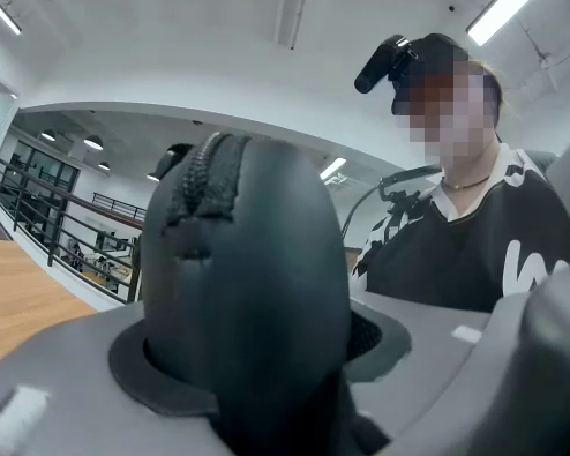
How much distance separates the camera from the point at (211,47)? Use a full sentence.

The point at (211,47) lies at roughly 4.3 feet from the camera.

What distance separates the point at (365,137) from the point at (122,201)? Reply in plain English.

Straight-line distance, the point at (365,137) to the point at (122,201): 28.4 feet.

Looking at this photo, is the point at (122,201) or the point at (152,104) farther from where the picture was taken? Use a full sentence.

Of the point at (122,201) and the point at (152,104), the more distant from the viewpoint is the point at (122,201).

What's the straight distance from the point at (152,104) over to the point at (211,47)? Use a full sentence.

The segment joining the point at (152,104) and the point at (211,47) has a length of 3.4 feet.

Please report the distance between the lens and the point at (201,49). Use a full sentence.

From the viewpoint of this photo, the point at (201,49) is 4.2 feet away.

